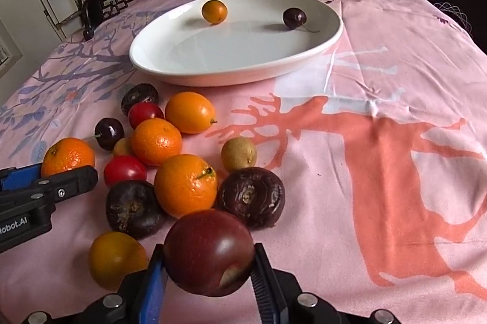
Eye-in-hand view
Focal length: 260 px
If motion from the orange-yellow fruit at (116, 258)'s position to the dark red plum's position continued one more equal step, would it end up to the left or right of the dark red plum? Return JSON.
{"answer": "right"}
Counting pixel columns from the left edge, does the orange-yellow fruit at (116, 258) sit in a higher-numbered column than the dark red plum? Return JSON.
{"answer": "no"}
